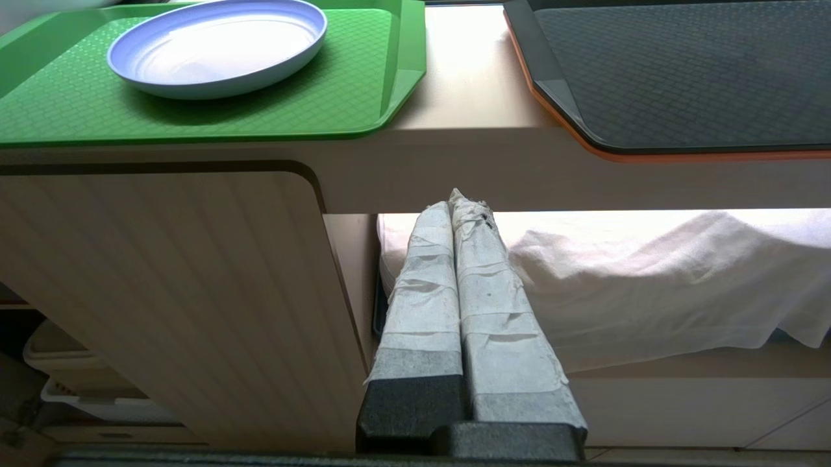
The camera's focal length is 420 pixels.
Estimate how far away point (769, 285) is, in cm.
61.1
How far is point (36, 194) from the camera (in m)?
0.374
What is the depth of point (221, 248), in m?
0.427
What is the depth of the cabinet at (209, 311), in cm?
53.7
